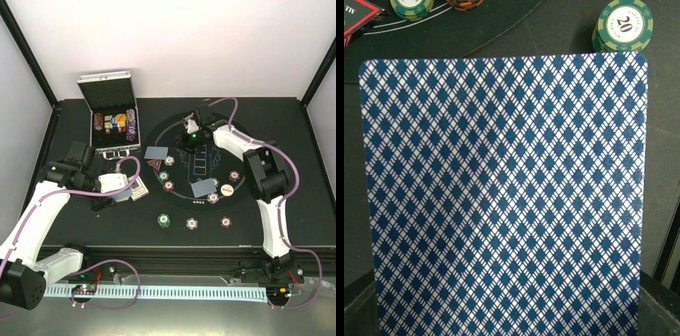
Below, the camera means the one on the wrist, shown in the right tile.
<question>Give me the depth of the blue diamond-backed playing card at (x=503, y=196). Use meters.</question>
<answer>~0.062m</answer>
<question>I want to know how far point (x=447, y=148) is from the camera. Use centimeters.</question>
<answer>~6.0cm</answer>
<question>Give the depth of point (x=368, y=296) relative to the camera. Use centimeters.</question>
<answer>~6.2cm</answer>
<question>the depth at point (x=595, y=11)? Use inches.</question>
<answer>~9.3in</answer>
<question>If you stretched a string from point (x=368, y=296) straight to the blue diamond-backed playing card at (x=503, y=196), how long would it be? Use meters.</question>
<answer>~0.039m</answer>
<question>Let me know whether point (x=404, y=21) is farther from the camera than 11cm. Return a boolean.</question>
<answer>true</answer>
